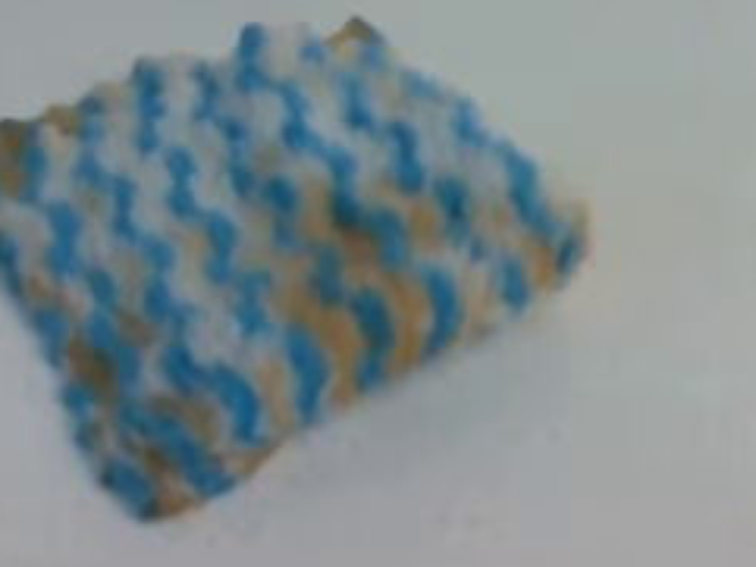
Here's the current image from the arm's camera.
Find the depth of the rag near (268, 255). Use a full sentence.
The distance between the lens and the rag near (268, 255) is 34.9 cm.
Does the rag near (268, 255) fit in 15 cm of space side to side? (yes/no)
yes
